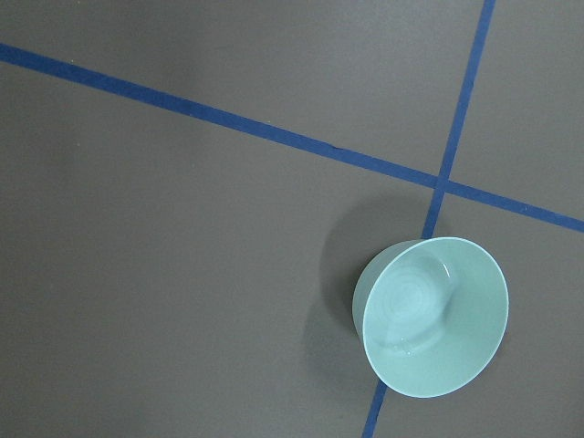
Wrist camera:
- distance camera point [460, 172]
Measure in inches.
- Close to 13.4 inches.
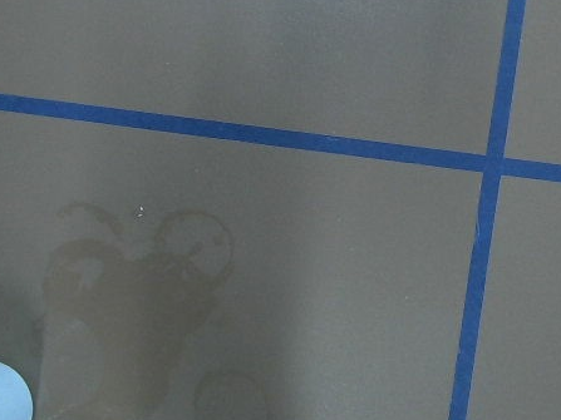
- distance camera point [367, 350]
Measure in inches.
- Close to 13.3 inches.
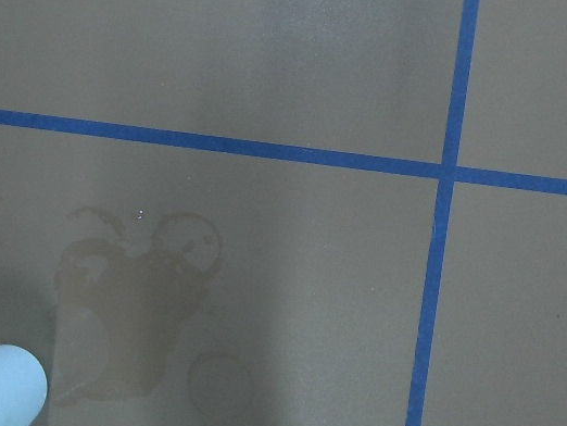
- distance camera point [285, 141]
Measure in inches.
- Close to 13.1 inches.
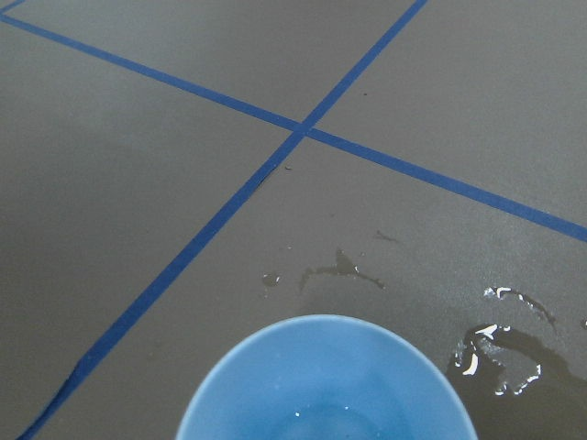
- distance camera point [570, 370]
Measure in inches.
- Close to 7.5 inches.
